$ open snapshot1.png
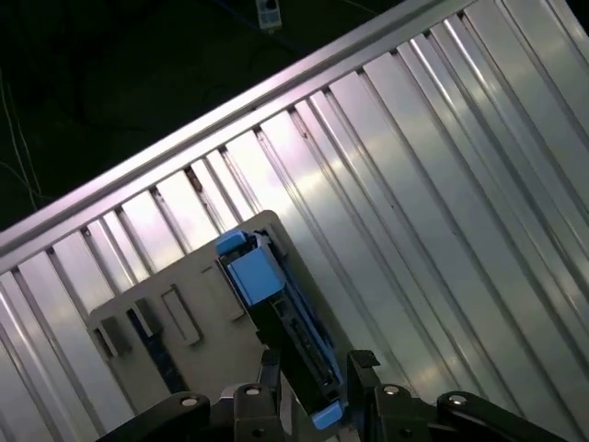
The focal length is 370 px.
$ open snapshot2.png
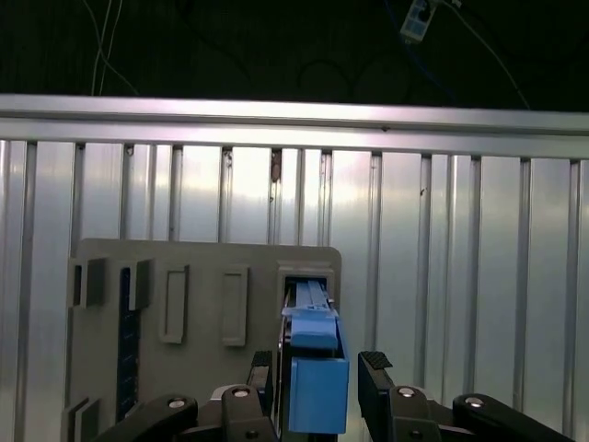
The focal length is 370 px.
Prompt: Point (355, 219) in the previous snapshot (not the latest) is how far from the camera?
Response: ~0.36 meters

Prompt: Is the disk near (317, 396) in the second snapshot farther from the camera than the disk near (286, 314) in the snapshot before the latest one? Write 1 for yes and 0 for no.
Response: 0

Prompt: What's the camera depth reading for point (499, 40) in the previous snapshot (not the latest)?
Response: ~0.37 meters

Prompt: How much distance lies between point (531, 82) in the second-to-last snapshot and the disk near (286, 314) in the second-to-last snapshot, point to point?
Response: ~0.35 meters

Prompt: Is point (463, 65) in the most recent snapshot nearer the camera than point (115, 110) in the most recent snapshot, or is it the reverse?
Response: point (115, 110) in the most recent snapshot

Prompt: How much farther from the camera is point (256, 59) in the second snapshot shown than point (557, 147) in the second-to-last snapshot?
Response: 0.75 meters

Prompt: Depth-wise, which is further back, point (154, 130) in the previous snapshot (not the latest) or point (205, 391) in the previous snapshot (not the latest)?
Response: point (154, 130) in the previous snapshot (not the latest)

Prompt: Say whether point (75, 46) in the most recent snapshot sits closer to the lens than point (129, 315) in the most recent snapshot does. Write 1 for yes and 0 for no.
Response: 0

